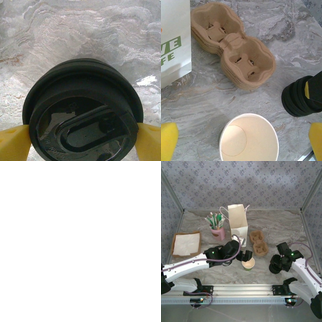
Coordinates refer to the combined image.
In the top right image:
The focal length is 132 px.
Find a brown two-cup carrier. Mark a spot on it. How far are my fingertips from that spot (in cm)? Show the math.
Where the fingertips would meet: pixel (243, 130), depth ≈ 9.3 cm
Brown two-cup carrier: pixel (237, 56), depth ≈ 29.8 cm
Ahead = object depth − fingertip depth = 29.8 − 9.3 = 20.5 cm
Right of the fingertips ≈ -1.1 cm
Down from the fingertips ≈ -8.9 cm
Straight-line distance = √(ahead² + right² + down²) = √(20.5² + (-1.1)² + (-8.9)²) = 22.4 cm
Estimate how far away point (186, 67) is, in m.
0.27
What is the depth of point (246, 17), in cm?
41.6
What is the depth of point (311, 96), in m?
0.25
